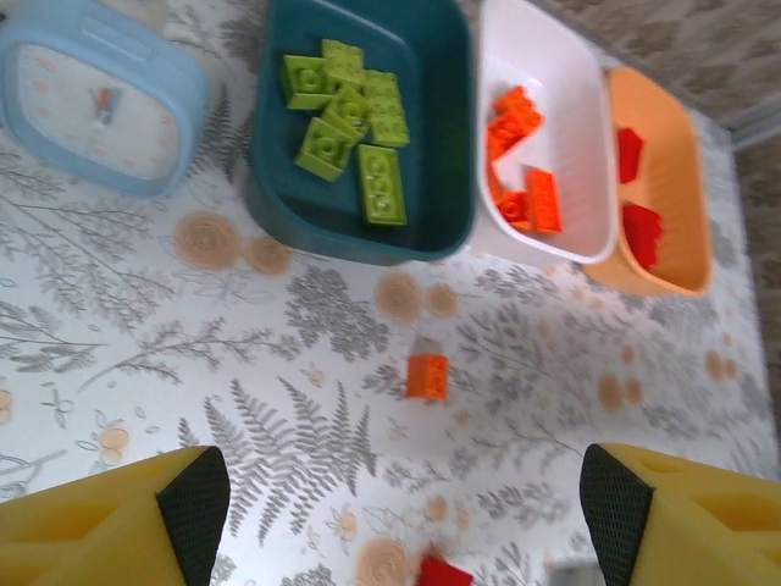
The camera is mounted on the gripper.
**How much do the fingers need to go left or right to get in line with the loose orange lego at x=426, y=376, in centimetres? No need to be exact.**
Right by 2 centimetres.

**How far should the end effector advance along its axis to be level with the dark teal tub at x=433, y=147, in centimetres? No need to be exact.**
~34 centimetres.

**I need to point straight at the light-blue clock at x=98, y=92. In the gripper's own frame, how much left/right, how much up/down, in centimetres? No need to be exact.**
Left by 15 centimetres, then up by 6 centimetres.

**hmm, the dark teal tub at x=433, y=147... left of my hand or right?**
Right.

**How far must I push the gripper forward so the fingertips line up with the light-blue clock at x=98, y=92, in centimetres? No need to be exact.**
~18 centimetres.

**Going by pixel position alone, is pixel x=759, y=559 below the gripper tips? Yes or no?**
Yes.

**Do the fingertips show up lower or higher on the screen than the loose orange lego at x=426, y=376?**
Lower.

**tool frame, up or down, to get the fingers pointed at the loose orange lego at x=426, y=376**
Down.

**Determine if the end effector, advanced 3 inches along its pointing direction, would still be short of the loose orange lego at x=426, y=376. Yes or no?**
Yes.

